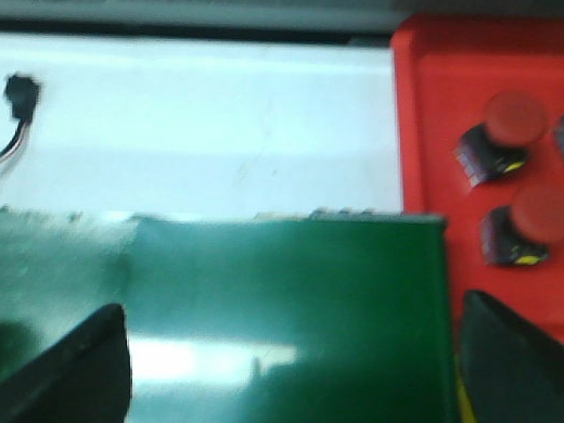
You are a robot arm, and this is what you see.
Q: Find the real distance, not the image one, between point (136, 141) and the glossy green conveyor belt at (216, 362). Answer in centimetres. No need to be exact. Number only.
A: 19
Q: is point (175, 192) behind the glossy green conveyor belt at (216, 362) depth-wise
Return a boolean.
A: true
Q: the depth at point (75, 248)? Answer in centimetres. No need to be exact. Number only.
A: 31
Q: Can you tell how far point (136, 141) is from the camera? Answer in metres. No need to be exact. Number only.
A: 0.40
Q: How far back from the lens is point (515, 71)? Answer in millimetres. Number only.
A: 408
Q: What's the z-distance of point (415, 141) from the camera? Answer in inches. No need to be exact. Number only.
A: 14
